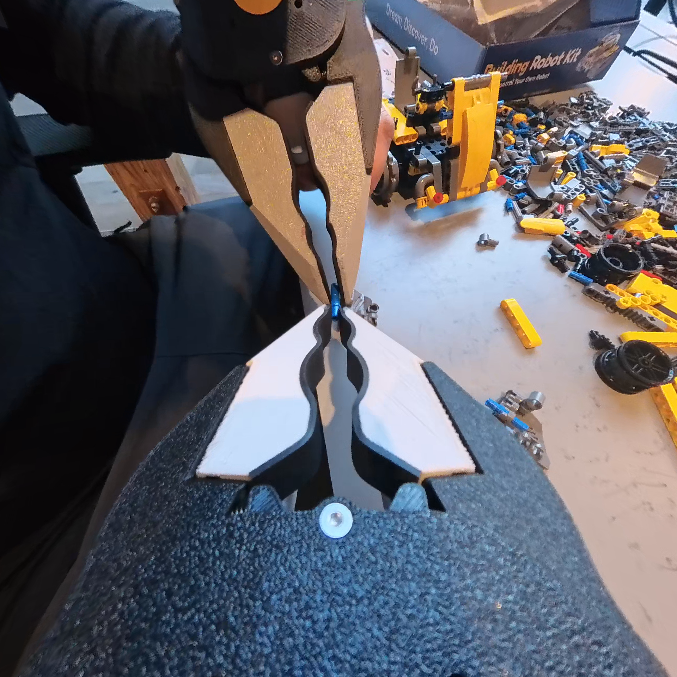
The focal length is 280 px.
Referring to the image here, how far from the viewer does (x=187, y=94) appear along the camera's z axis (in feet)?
0.43

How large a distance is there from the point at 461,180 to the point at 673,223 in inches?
8.16

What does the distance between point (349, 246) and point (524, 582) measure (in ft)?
0.44

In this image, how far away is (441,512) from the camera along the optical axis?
0.06 metres

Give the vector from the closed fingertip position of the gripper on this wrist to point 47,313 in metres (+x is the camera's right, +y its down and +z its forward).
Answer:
(-0.186, -0.002, 0.029)

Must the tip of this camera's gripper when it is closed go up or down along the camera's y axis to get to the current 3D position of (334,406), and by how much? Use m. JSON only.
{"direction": "down", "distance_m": 0.056}

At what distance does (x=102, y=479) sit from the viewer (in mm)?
216

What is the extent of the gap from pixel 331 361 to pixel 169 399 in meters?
0.16

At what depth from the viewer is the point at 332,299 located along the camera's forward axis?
153 mm

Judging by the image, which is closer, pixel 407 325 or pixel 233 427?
pixel 233 427

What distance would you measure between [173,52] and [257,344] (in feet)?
0.81

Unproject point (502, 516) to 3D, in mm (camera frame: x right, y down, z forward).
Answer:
(32, 35, 56)

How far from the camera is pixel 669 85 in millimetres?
409

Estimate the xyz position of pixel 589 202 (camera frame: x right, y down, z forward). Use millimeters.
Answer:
(237, -129, 269)

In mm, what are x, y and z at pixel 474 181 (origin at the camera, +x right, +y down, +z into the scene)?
(112, -129, 234)

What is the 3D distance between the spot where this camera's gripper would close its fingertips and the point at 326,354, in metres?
0.05

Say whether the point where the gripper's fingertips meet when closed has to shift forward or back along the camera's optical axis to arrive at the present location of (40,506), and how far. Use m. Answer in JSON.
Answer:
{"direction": "forward", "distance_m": 0.034}

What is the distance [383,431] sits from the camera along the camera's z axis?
0.07 m

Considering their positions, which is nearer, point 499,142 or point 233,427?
point 233,427

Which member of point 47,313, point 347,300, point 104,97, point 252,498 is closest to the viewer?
point 252,498

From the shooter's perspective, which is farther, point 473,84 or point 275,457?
point 473,84

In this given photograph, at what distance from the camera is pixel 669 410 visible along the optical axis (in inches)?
6.88

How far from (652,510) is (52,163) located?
59.3 centimetres

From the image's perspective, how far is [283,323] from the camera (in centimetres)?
32.4

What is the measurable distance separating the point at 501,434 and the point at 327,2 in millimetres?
184

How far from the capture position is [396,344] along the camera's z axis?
0.351 feet

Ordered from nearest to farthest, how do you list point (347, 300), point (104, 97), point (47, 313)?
point (347, 300), point (47, 313), point (104, 97)
